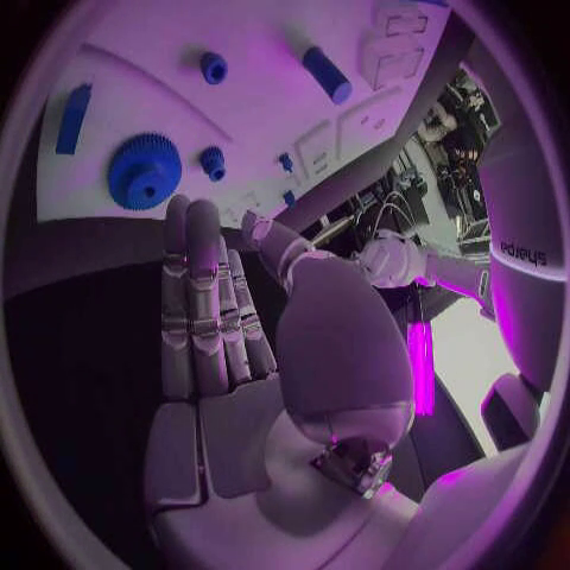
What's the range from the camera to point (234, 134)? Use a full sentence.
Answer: The range from the camera to point (234, 134) is 12.2 centimeters.
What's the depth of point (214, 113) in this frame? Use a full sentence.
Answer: Seen from the camera, point (214, 113) lies at a depth of 9.2 centimeters.
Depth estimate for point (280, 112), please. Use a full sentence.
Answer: From the viewpoint of this photo, point (280, 112) is 12.1 centimeters away.
